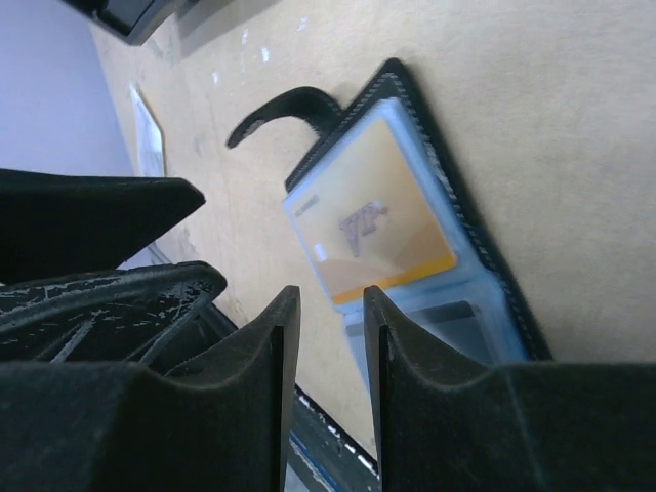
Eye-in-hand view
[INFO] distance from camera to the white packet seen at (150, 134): 17 in
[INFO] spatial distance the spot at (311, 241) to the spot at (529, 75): 5 in
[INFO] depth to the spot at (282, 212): 9 in
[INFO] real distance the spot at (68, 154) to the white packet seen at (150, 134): 10 in
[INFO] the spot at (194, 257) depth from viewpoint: 18 in
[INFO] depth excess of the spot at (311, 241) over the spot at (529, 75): 4 in
